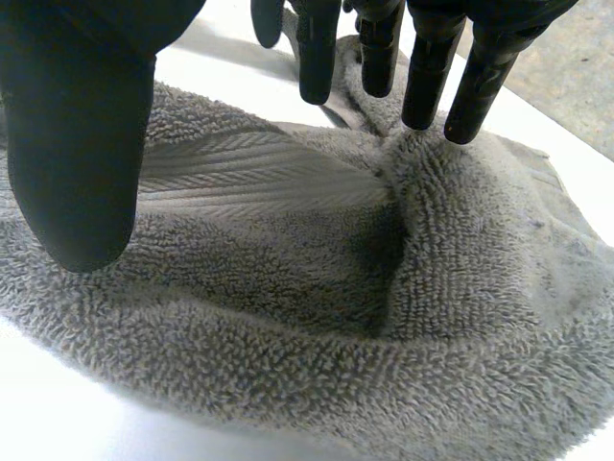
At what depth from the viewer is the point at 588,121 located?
0.64 m

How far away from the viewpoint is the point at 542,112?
0.70 metres

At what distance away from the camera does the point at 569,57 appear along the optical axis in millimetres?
655

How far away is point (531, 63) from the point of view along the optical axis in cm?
70.9

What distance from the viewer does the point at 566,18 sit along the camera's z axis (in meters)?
0.66

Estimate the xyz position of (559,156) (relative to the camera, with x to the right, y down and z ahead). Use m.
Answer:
(0.366, -0.102, 0.535)

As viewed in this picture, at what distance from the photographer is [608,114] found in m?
0.61

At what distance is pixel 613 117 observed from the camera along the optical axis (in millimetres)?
607

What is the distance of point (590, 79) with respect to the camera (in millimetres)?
630

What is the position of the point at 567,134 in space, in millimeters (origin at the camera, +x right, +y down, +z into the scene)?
(449, -157, 637)

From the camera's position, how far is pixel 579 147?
606mm
